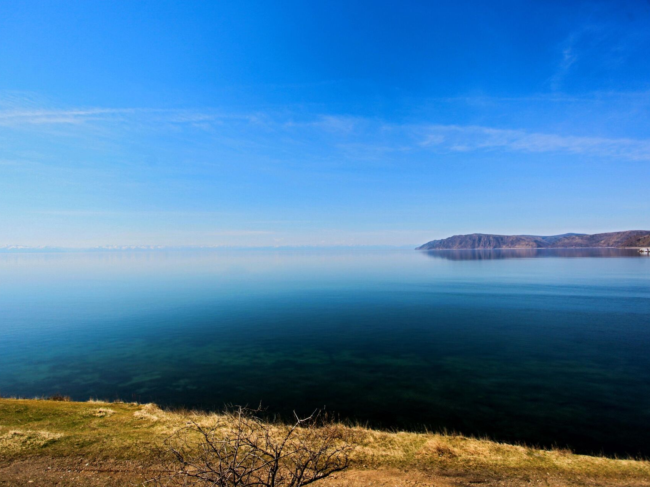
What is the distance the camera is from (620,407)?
19.6 metres

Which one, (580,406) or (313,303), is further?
(313,303)

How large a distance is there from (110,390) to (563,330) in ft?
139

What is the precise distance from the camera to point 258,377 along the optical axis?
2470 centimetres

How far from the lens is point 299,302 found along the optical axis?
5496cm

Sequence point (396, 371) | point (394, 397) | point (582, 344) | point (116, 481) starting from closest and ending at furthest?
point (116, 481) → point (394, 397) → point (396, 371) → point (582, 344)

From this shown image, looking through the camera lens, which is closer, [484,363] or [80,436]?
[80,436]

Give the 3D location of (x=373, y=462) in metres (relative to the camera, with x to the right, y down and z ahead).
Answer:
(1.76, 8.12, 12.59)

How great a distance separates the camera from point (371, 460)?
12.7m

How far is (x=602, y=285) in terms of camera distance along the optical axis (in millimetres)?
71727

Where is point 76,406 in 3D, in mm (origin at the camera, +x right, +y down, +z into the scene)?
(-13657, 9031, 18126)

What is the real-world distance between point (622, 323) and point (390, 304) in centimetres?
2661

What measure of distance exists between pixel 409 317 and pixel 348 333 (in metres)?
10.8

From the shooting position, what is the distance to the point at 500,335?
116 ft

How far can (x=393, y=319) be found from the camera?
42547mm

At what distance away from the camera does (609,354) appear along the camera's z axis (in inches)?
1134

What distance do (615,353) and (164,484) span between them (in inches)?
1356

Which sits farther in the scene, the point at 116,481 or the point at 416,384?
the point at 416,384

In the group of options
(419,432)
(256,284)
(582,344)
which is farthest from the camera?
(256,284)

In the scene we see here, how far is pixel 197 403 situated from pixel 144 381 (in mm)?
6122

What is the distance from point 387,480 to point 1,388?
1090 inches

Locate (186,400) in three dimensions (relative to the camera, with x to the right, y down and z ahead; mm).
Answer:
(-8788, 10049, 21227)

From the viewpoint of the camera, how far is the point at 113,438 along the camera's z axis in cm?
1392
